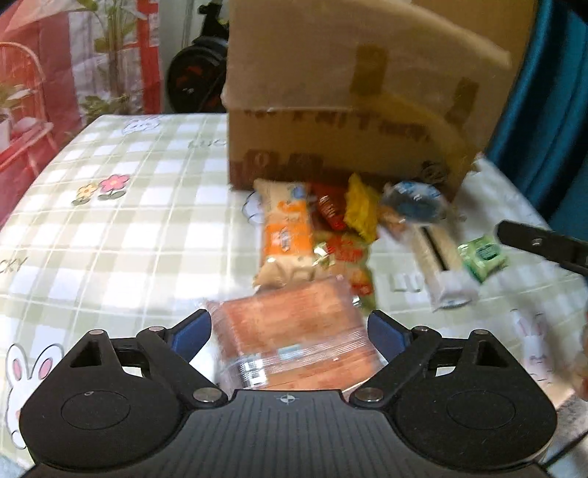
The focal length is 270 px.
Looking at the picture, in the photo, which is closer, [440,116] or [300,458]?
[300,458]

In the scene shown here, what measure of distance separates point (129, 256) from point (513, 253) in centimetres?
43.1

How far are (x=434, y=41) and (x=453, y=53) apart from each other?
0.02 m

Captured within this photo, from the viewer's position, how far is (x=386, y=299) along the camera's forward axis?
20.7 cm

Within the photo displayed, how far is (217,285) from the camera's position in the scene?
0.20 m

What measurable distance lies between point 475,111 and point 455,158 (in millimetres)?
58

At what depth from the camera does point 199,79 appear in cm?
104.8

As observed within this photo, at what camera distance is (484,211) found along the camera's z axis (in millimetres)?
323

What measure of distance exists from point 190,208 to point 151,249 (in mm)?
62

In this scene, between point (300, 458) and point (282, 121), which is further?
point (282, 121)

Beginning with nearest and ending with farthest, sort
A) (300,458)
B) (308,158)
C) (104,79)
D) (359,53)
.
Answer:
(300,458) < (359,53) < (308,158) < (104,79)

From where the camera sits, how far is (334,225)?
248 mm

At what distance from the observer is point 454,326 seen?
0.19m

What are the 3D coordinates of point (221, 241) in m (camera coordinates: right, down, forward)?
(-0.057, -0.005, 0.235)

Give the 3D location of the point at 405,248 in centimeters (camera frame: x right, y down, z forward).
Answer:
(11.5, 0.1, 24.8)

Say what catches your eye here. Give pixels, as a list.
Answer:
- clear brown-filled pack (294, 346)

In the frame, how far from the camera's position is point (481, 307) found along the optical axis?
207 millimetres

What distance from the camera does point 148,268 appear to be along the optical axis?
8.04 inches
